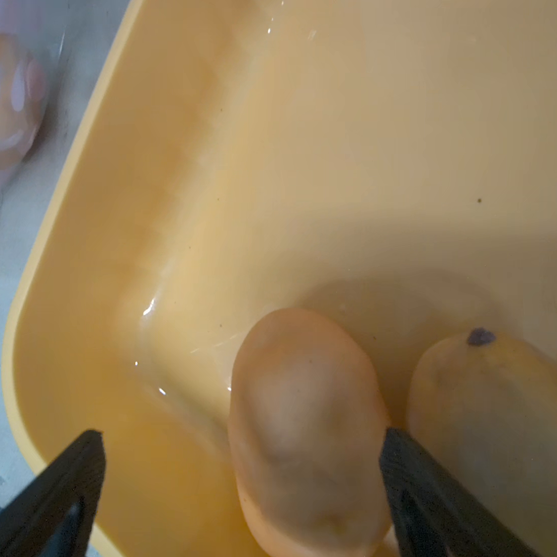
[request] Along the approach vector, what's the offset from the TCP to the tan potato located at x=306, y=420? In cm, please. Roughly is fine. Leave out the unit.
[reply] 2
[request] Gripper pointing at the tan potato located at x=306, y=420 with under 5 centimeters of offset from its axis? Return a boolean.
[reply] True
